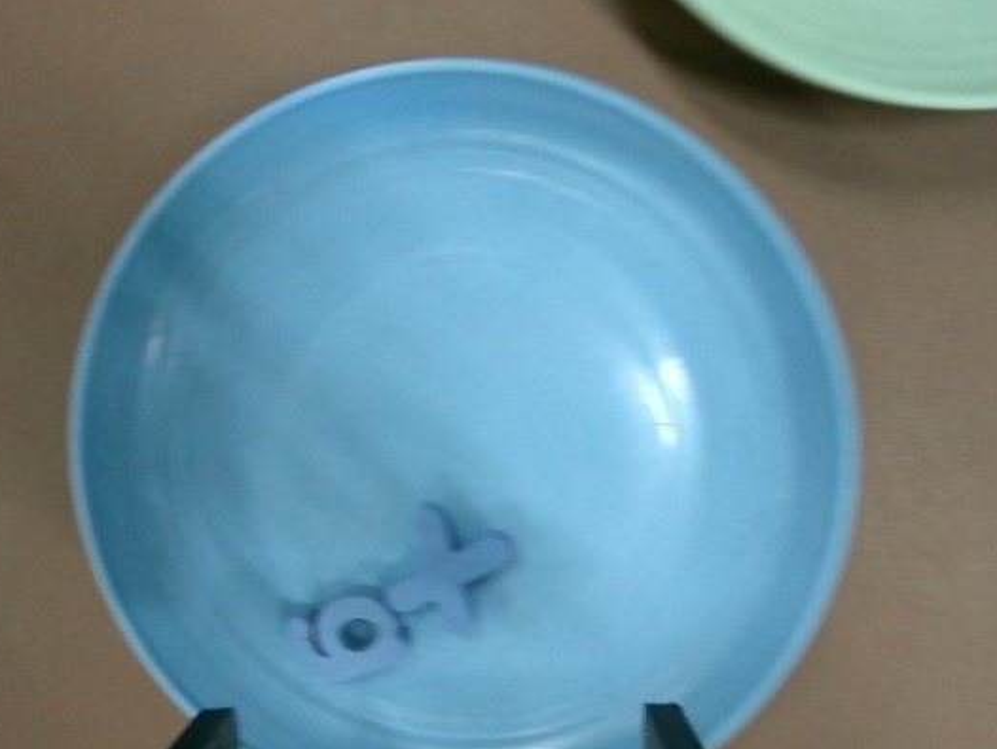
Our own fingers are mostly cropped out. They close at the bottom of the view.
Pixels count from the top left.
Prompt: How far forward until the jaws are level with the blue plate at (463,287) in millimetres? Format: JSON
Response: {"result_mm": 51}

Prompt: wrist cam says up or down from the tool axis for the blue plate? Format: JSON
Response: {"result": "up"}

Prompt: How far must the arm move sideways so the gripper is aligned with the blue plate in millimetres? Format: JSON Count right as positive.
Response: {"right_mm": 4}

